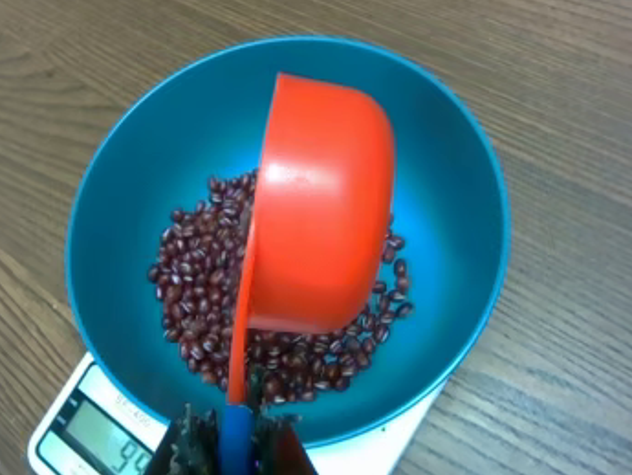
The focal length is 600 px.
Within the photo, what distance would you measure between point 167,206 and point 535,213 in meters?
0.19

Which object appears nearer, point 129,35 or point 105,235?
point 105,235

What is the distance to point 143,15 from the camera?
0.42 m

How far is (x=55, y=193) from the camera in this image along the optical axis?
0.36 meters

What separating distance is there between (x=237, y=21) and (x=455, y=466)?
30.5cm

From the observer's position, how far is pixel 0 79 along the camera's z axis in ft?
1.34

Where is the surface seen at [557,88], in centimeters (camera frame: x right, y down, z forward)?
(13.6, -8.4, 35.2)

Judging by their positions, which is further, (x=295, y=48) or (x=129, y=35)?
(x=129, y=35)

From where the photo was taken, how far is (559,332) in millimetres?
298

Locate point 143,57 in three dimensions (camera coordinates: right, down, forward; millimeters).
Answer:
(-119, -124, 399)

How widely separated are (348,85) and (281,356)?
4.85 inches

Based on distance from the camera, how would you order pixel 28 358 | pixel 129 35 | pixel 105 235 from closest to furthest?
1. pixel 105 235
2. pixel 28 358
3. pixel 129 35

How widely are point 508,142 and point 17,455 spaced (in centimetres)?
31.6

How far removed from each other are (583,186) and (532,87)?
0.07 metres

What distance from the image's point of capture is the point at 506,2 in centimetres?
38.1

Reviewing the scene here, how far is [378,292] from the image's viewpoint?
0.27 meters

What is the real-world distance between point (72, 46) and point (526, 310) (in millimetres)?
346

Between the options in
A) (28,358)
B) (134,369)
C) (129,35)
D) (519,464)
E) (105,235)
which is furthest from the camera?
(129,35)

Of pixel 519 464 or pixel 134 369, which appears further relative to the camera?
pixel 519 464

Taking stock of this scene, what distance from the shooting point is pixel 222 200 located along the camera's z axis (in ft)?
0.97

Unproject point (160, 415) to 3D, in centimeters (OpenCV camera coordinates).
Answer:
(-5.4, 6.1, 20.0)

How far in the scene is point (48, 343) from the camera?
1.061 ft

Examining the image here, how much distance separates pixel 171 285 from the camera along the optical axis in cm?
27.6
